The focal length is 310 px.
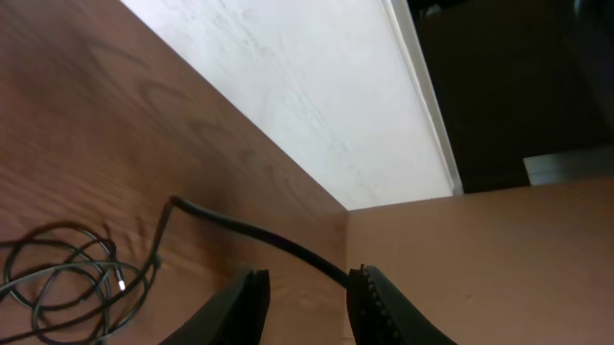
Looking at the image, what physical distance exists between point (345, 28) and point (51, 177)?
441 millimetres

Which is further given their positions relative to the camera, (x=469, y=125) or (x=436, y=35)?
(x=436, y=35)

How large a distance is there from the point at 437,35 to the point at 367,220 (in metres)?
0.790

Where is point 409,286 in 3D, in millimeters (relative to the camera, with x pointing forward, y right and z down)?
(902, 290, 329)

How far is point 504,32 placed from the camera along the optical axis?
3.560 feet

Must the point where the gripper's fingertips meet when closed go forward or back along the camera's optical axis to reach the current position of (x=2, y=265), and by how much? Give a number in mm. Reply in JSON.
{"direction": "forward", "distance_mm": 214}

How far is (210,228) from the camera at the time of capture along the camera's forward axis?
1.814ft

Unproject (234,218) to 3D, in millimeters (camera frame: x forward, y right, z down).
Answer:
(609, -146, 90)

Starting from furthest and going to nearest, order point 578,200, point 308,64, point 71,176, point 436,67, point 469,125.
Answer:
point 436,67
point 469,125
point 578,200
point 308,64
point 71,176

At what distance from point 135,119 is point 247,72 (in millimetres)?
214

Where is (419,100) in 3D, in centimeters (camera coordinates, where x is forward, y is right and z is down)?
(61.2, 21.7, -14.3)

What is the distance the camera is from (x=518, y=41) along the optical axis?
3.419 feet

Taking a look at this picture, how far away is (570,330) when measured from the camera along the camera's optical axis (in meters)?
0.687

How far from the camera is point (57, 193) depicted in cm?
35.8

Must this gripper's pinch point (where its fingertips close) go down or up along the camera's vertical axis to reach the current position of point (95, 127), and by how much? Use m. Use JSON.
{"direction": "up", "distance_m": 0.093}

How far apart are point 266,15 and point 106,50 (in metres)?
0.234

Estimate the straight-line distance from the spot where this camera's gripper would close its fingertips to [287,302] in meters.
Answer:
0.679

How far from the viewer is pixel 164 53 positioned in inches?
20.73

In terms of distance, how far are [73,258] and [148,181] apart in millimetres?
138

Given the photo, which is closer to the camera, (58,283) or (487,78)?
(58,283)

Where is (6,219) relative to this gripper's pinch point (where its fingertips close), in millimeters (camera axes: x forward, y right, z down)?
(221, -310, 15)

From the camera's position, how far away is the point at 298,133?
736 millimetres

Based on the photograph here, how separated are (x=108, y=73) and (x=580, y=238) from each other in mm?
1029

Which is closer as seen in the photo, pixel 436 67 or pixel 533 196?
pixel 533 196

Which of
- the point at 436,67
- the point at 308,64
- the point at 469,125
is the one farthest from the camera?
the point at 436,67

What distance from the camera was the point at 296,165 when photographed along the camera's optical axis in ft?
2.811

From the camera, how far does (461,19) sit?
1.201 m
